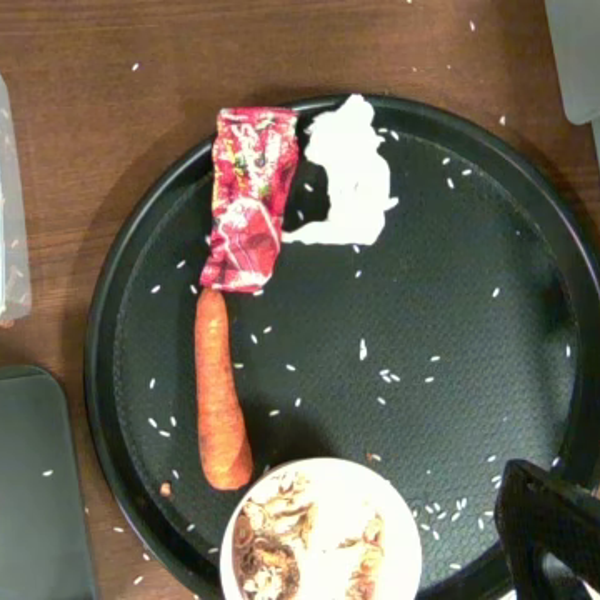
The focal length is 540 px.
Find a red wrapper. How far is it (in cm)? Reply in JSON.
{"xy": [255, 149], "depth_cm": 35.0}
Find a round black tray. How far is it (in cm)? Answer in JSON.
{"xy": [477, 292], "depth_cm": 38.4}
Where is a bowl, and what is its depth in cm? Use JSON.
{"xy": [332, 474], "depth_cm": 34.5}
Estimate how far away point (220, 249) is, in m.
0.350
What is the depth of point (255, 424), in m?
0.366
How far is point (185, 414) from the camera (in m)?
0.362
